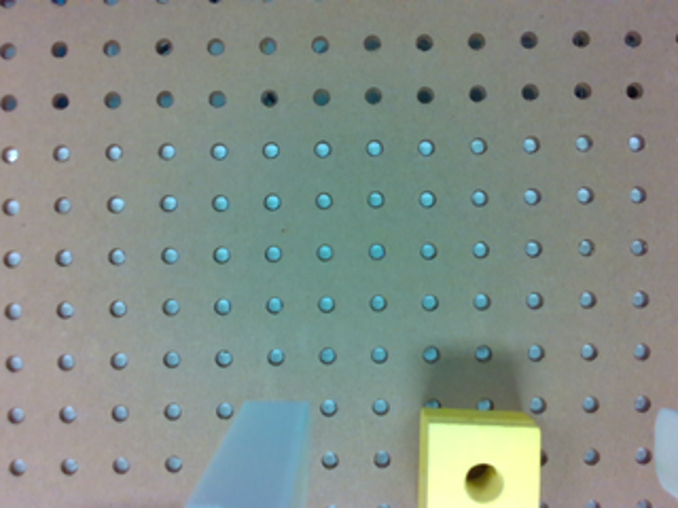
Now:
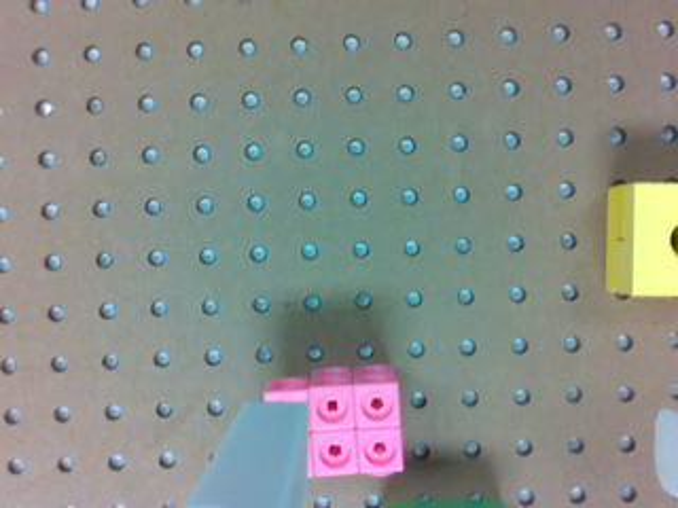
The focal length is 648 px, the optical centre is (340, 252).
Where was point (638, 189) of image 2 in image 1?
[433, 430]
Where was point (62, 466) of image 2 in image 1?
out of view
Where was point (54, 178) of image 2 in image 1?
out of view
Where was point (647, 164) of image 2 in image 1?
[460, 383]
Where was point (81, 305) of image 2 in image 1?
out of view
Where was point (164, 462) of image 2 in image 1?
out of view
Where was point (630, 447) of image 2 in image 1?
out of view
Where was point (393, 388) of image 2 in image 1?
out of view
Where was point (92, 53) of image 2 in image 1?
out of view
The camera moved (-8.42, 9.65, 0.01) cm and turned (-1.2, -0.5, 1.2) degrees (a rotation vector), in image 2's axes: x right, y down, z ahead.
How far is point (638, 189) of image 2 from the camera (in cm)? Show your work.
In image 1: (433, 430)
Lens distortion: small
With the camera's turn undone = (433, 430) rotated by (1.2, 0.5, -1.2) degrees = (442, 414)
Shift in y = 414 − 189 = 225 px
Pixels from centre = 414 − 252 = 162 px
Depth = (focal length × move down − pixels from centre × move ahead) ÷ shift = (648 × 9.65 − 162 × 0.01) ÷ 225 = (6253.2 − 1.62) ÷ 225 = 6251.58 ÷ 225 = 27.8 cm
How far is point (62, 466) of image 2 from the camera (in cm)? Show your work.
In image 1: out of view, so can't triangulate
Depth by eye ≈ 31.6 cm
